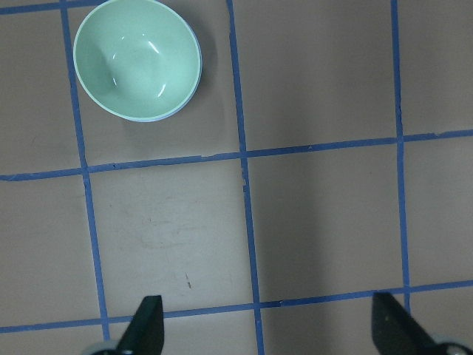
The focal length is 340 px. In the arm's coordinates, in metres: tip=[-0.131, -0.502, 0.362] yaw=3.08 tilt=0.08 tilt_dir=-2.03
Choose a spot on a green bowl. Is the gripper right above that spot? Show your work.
Green bowl: pixel (138, 57)
Spot straight below the gripper: (241, 206)
Gap right in the image ≈ -0.144 m
Gap up in the image ≈ 0.221 m
Image right, in the arm's axes = (cos(yaw), sin(yaw)) = (cos(3.08), sin(3.08)) = (-0.998, 0.062)
Image up, in the arm's axes = (-sin(yaw), cos(yaw)) = (-0.062, -0.998)
Move = gap right × image right + gap up × image up = -0.144 × (-0.998, 0.062) + 0.221 × (-0.062, -0.998) = (0.130, -0.229) m
Target = tip + move = (-0.131, -0.502) + (0.130, -0.229) = (-0.001, -0.731) m
Distance to move = √(0.130² + (-0.229)²) = 0.263 m
Lined up (within 0.02 m)? 0.263 ≥ 0.02, so no
